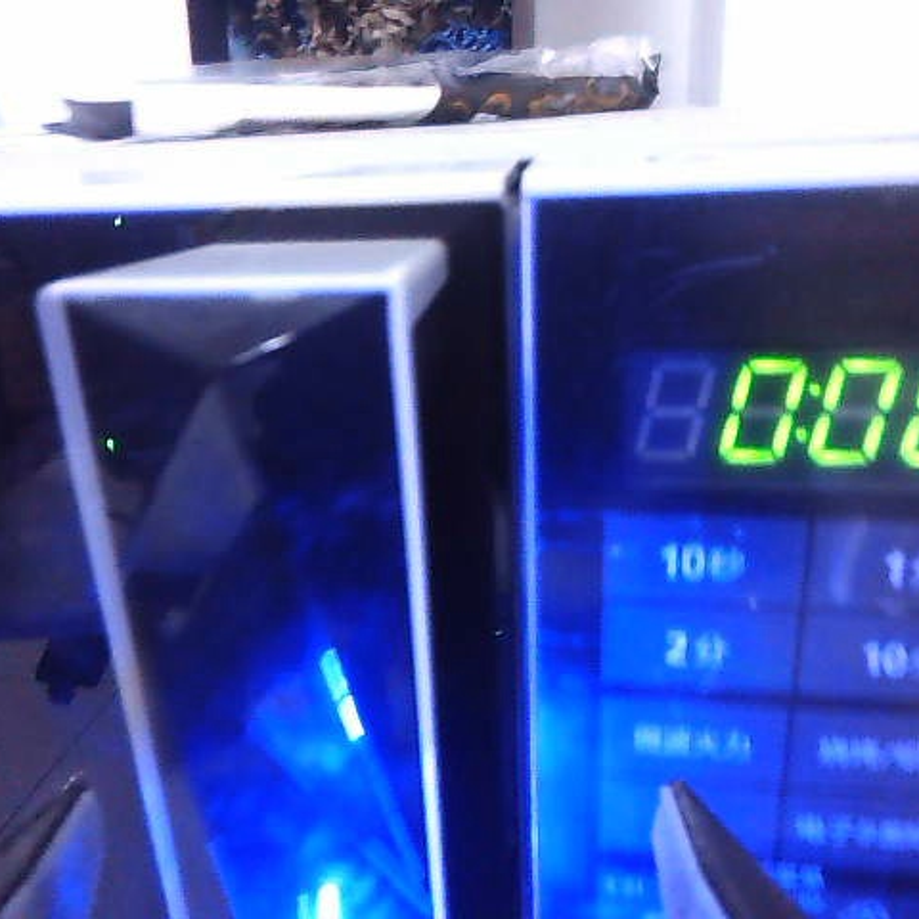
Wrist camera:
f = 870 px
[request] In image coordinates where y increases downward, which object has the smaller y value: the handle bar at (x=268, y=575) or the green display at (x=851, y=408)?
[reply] the green display
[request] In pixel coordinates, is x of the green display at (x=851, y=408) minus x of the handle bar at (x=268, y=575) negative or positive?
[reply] positive
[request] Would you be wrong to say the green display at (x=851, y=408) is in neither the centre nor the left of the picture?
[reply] no
